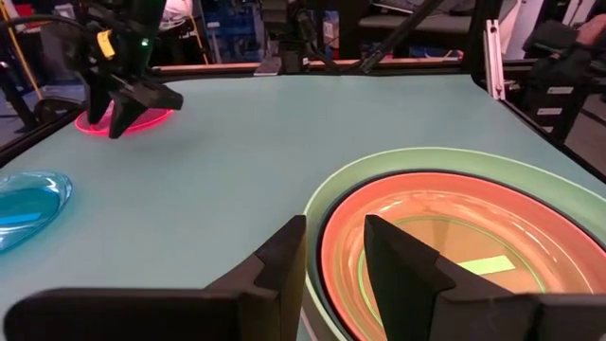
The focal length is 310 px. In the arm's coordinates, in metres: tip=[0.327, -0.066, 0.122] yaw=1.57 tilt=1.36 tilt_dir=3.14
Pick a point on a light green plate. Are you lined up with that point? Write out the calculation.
Light green plate: at (530, 175)
Where the gripper would land if lowered straight down: below the picture
Error right in the picture ≈ 0.201 m
Error up in the picture ≈ 0.158 m
Picture right, in the arm's axes = (cos(yaw), sin(yaw)) = (cos(1.57), sin(1.57)) = (0.001, 1.000)
Picture up, in the arm's axes = (-sin(yaw), cos(yaw)) = (-1.000, 0.001)
Move = error right · picture right + error up · picture up = 0.201 · (0.001, 1.000) + 0.158 · (-1.000, 0.001) = (-0.158, 0.201) m
Goal = tip + move = (0.327, -0.066) + (-0.158, 0.201) = (0.169, 0.135) m
Length of the move = √((-0.158)² + 0.201²) = 0.256 m
Lined up (within 0.02 m)? 0.256 ≥ 0.02, so no
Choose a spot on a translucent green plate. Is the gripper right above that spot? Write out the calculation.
Translucent green plate: at (473, 161)
Where the gripper would land if lowered straight down: below the picture
Error right in the picture ≈ 0.159 m
Error up in the picture ≈ 0.184 m
Picture right, in the arm's axes = (cos(yaw), sin(yaw)) = (cos(1.57), sin(1.57)) = (0.001, 1.000)
Picture up, in the arm's axes = (-sin(yaw), cos(yaw)) = (-1.000, 0.001)
Move = error right · picture right + error up · picture up = 0.159 · (0.001, 1.000) + 0.184 · (-1.000, 0.001) = (-0.184, 0.159) m
Goal = tip + move = (0.327, -0.066) + (-0.184, 0.159) = (0.143, 0.093) m
Length of the move = √((-0.184)² + 0.159²) = 0.243 m
Lined up (within 0.02 m)? 0.243 ≥ 0.02, so no
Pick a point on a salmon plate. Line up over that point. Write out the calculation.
Salmon plate: at (380, 205)
Where the gripper would land if lowered straight down: below the picture
Error right in the picture ≈ 0.053 m
Error up in the picture ≈ 0.126 m
Picture right, in the arm's axes = (cos(yaw), sin(yaw)) = (cos(1.57), sin(1.57)) = (0.001, 1.000)
Picture up, in the arm's axes = (-sin(yaw), cos(yaw)) = (-1.000, 0.001)
Move = error right · picture right + error up · picture up = 0.053 · (0.001, 1.000) + 0.126 · (-1.000, 0.001) = (-0.126, 0.053) m
Goal = tip + move = (0.327, -0.066) + (-0.126, 0.053) = (0.201, -0.013) m
Length of the move = √((-0.126)² + 0.053²) = 0.137 m
Lined up already (within 0.02 m)? 0.137 ≥ 0.02, so no
